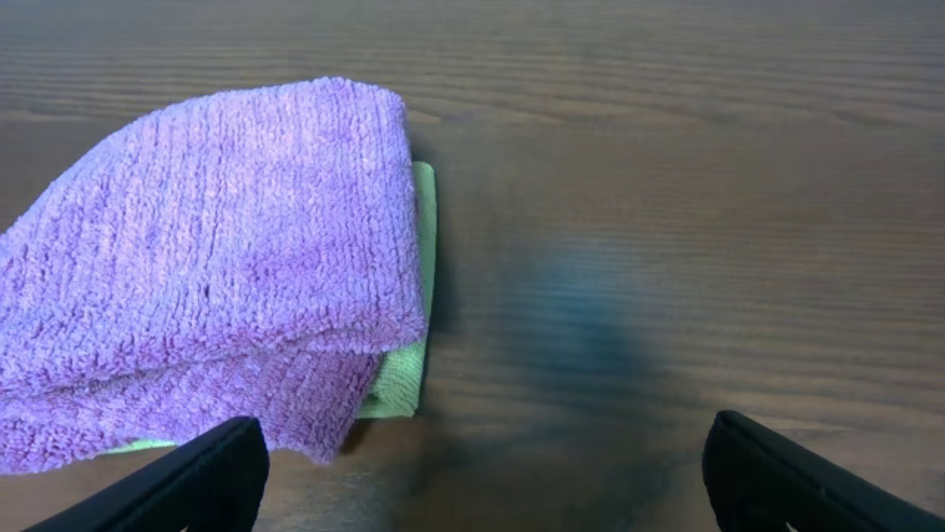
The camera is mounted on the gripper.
How far to go forward till I'm level with the green cloth located at 392,401?
1) 3.7 centimetres
2) 7.4 centimetres

2

What's the approach distance from the fingertips to the purple cloth located at 211,300?
1) 11.4 centimetres
2) 6.2 centimetres

2

does the gripper need to shift right to line up with the green cloth located at 392,401
1) No
2) Yes

1

How far do I need to slide sideways to line up with the purple cloth located at 211,300?
1) left by 8.4 centimetres
2) right by 8.4 centimetres

1

